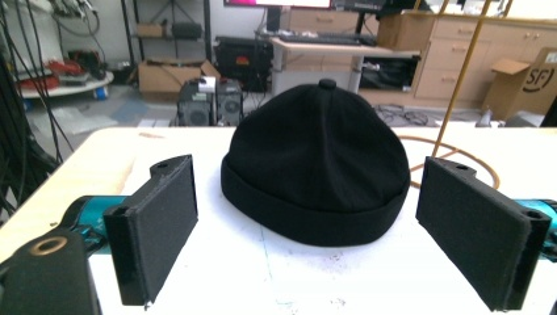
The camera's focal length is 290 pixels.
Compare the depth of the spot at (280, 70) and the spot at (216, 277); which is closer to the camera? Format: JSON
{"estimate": "spot at (216, 277)"}

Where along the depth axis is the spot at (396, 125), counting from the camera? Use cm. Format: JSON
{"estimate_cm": 244}

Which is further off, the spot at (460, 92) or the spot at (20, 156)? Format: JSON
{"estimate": "spot at (460, 92)"}

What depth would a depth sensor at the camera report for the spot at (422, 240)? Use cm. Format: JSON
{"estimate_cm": 25}

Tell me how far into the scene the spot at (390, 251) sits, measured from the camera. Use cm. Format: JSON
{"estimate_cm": 24}

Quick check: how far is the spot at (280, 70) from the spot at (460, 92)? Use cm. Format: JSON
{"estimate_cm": 211}

